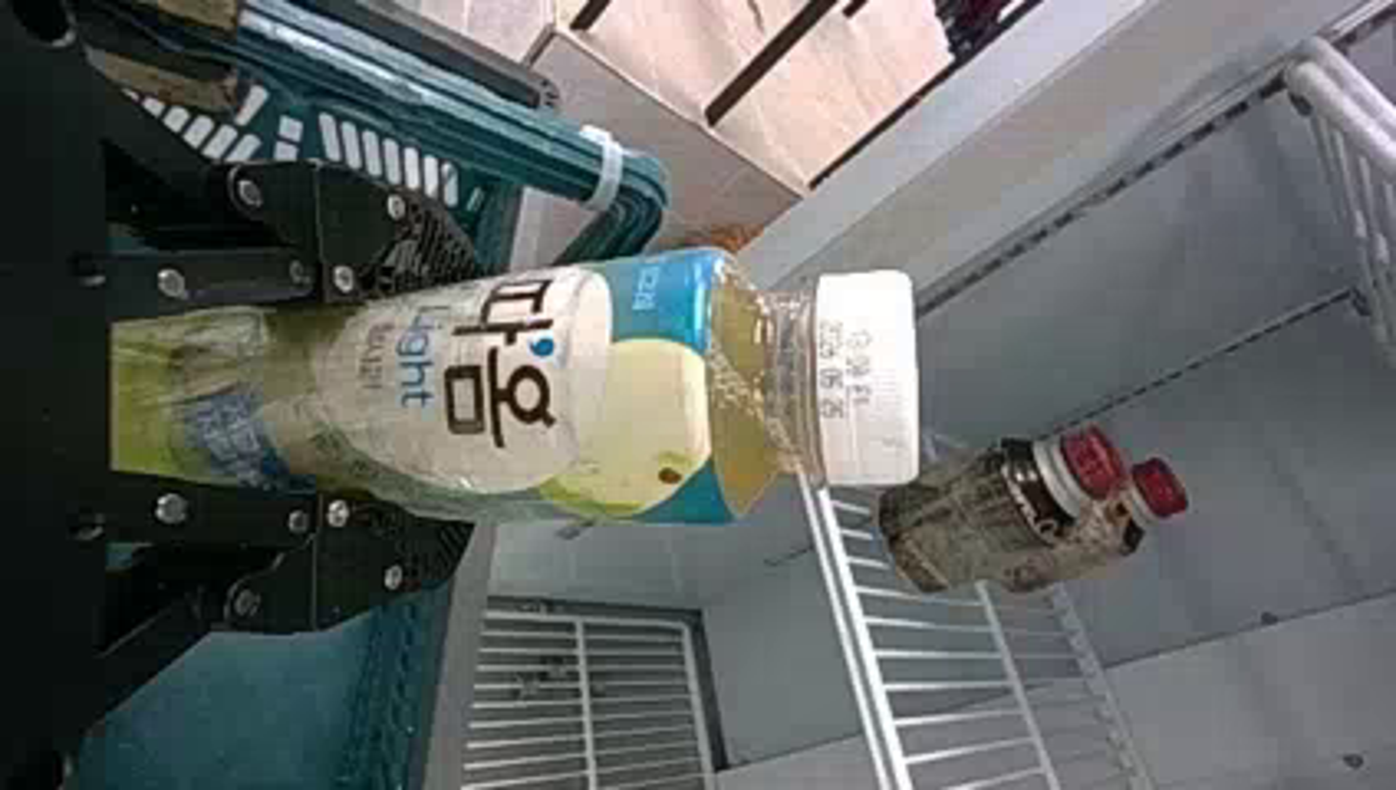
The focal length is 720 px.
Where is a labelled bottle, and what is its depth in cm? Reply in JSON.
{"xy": [607, 390], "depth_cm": 12.4}
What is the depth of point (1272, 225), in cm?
42.1
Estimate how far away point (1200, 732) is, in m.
0.518
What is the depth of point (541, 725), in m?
0.708
